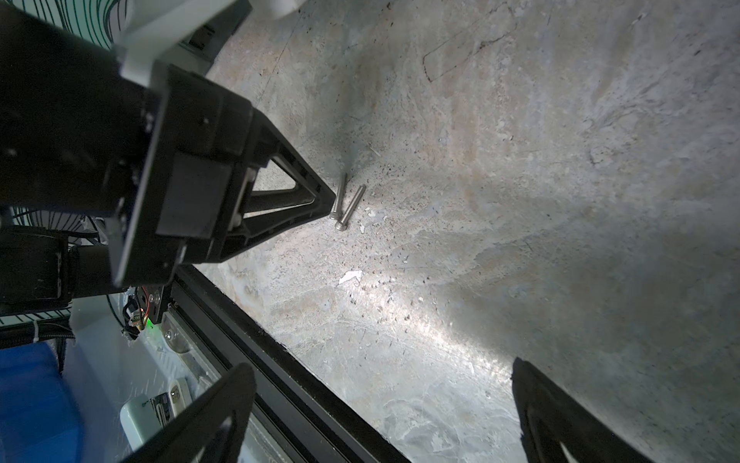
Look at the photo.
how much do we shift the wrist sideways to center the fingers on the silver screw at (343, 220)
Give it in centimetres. 2.6 to the left
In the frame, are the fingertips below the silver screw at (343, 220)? yes
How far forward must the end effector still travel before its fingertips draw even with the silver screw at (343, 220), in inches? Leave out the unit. 4.7
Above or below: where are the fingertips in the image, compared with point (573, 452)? above
